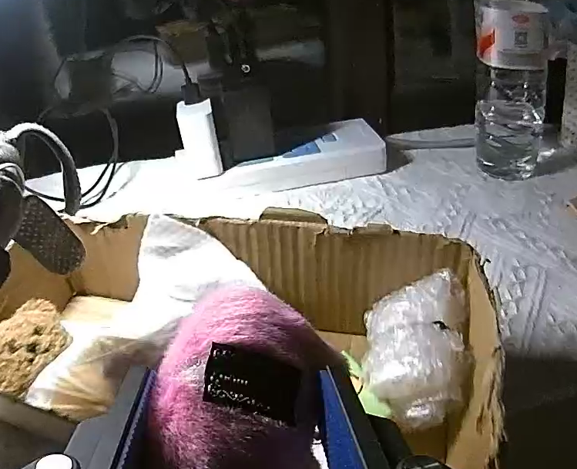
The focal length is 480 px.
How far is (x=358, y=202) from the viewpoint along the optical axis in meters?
0.387

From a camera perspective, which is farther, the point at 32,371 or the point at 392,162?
the point at 392,162

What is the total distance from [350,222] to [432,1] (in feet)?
0.898

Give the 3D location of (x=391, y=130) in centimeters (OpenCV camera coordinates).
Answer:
(11.9, -11.8, 52.6)

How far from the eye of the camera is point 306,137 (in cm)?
43.9

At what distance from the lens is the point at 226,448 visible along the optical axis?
0.095 meters

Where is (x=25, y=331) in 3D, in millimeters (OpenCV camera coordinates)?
(-142, 52, 226)

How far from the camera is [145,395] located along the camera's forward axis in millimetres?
102

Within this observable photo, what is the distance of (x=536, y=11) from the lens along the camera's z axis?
31.3 centimetres

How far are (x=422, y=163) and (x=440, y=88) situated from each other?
12.4 cm

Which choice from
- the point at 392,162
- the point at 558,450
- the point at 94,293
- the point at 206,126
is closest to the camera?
the point at 558,450

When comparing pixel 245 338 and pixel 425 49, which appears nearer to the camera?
pixel 245 338

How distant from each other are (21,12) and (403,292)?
0.410m

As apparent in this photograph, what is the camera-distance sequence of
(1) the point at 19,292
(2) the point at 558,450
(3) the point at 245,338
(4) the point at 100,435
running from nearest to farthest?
1. (4) the point at 100,435
2. (3) the point at 245,338
3. (2) the point at 558,450
4. (1) the point at 19,292

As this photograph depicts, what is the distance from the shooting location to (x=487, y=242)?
0.329m

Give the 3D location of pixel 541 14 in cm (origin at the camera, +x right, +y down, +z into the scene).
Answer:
(20.7, -17.6, 31.4)

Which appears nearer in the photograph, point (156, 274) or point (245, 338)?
point (245, 338)

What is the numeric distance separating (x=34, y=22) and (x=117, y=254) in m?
0.266

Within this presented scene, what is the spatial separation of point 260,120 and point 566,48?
0.317 meters

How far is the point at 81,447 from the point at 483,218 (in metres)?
0.340

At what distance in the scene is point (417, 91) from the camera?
0.502 meters

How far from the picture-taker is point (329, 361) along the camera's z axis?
0.125m

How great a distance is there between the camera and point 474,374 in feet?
0.605
